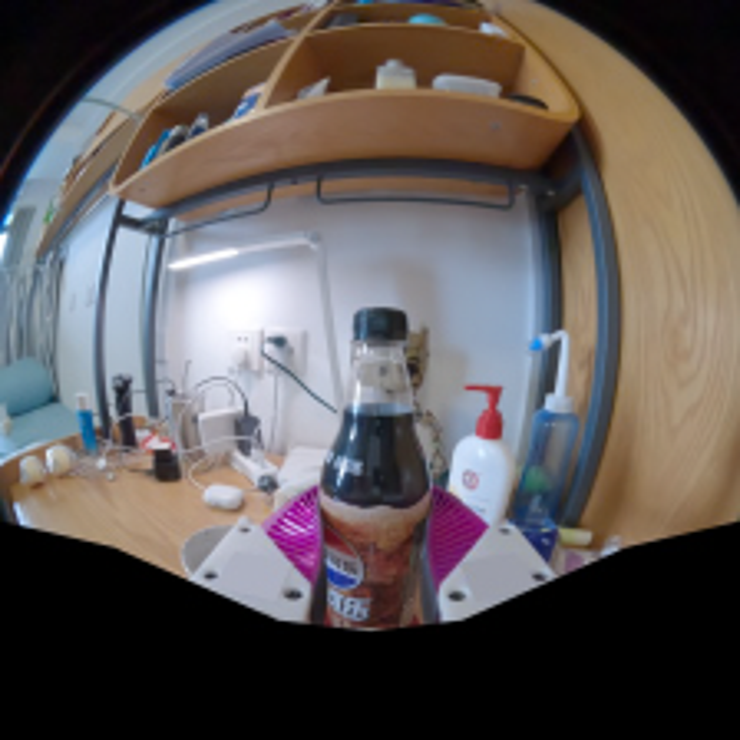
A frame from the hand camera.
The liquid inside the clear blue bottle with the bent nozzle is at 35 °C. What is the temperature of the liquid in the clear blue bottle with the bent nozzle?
35 °C
I want to know how far the point at [569, 447] is from the camera. Round it.
31 centimeters
quick q: the dark cola bottle near [374, 480] farther from cam than the blue spray bottle near [550, 431]?
nope
From this vantage point, how far off is the wooden shelf near [348, 127]? Round it.
28 centimeters
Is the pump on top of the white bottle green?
No, the pump is red.
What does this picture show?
A gripper holds a bottle of dark soda in front of a cluttered wooden desk with a shelf above it.
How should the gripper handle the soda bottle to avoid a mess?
Hold it upright with a firm but gentle grip, and avoid shaking or crushing it.
